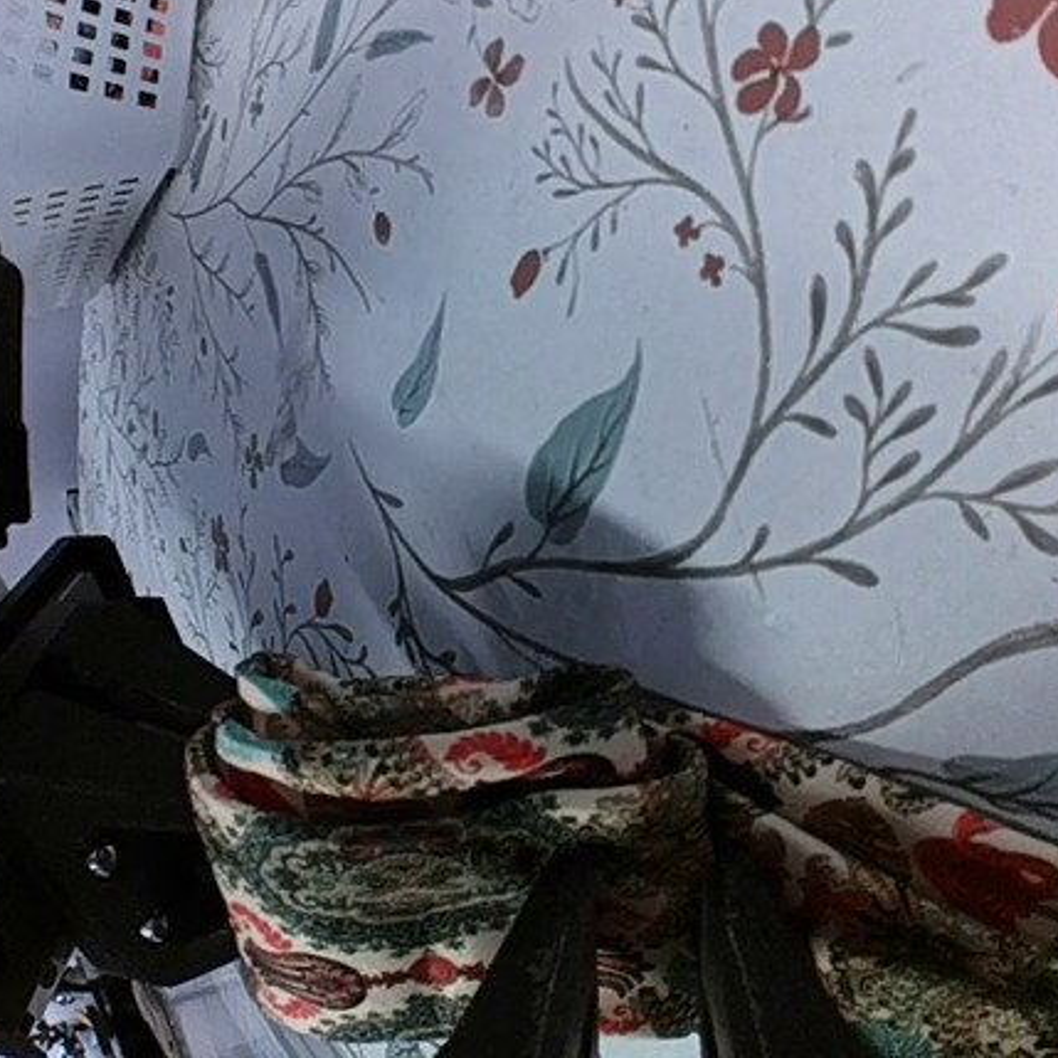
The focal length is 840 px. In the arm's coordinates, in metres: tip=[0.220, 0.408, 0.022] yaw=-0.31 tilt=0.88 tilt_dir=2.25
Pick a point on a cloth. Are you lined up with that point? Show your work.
Cloth: pixel (383, 817)
Where the gripper would land if lowered straight down: (649, 891)
Error right in the image ≈ -0.013 m
Error up in the image ≈ 0.015 m
Image right, in the arm's axes = (cos(yaw), sin(yaw)) = (cos(-0.31), sin(-0.31)) = (0.952, -0.305)
Image up, in the arm's axes = (-sin(yaw), cos(yaw)) = (0.305, 0.952)
Move = error right · image right + error up · image up = -0.013 · (0.952, -0.305) + 0.015 · (0.305, 0.952) = (-0.008, 0.018) m
Goal = tip + move = (0.220, 0.408) + (-0.008, 0.018) = (0.212, 0.426) m
Distance to move = √((-0.008)² + 0.018²) = 0.01970 m
Lined up (within 0.02 m)? 0.01970 < 0.02, so yes
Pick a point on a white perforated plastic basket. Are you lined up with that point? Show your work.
White perforated plastic basket: pixel (45, 131)
Where the gripper would land if lowered straight down: (649, 891)
Error right in the image ≈ -0.222 m
Error up in the image ≈ 0.164 m
Image right, in the arm's axes = (cos(yaw), sin(yaw)) = (cos(-0.31), sin(-0.31)) = (0.952, -0.305)
Image up, in the arm's axes = (-sin(yaw), cos(yaw)) = (0.305, 0.952)
Move = error right · image right + error up · image up = -0.222 · (0.952, -0.305) + 0.164 · (0.305, 0.952) = (-0.161, 0.224) m
Goal = tip + move = (0.220, 0.408) + (-0.161, 0.224) = (0.059, 0.632) m
Distance to move = √((-0.161)² + 0.224²) = 0.276 m
Lined up (within 0.02 m)? 0.276 ≥ 0.02, so no
